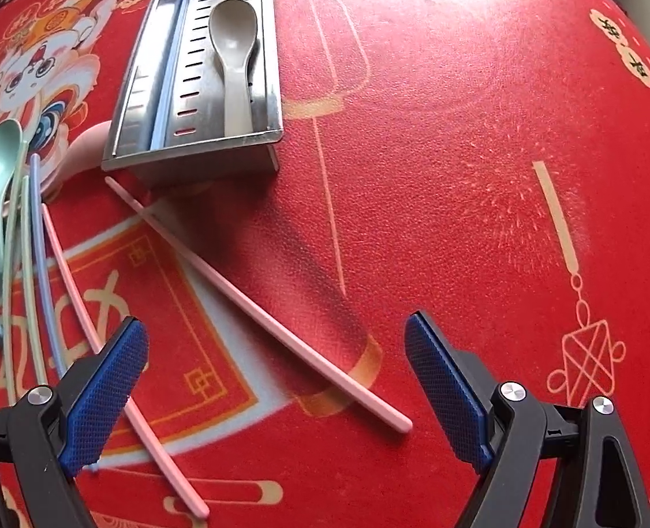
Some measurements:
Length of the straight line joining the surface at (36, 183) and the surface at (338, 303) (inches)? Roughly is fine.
~9 inches
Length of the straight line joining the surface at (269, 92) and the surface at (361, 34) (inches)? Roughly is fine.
~5 inches
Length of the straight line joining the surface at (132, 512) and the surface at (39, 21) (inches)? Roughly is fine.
~22 inches
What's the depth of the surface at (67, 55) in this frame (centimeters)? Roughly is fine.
Depth: 24 centimeters.
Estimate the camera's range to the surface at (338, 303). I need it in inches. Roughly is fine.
That's 7 inches.
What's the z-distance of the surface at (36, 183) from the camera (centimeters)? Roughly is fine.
19 centimeters from the camera.
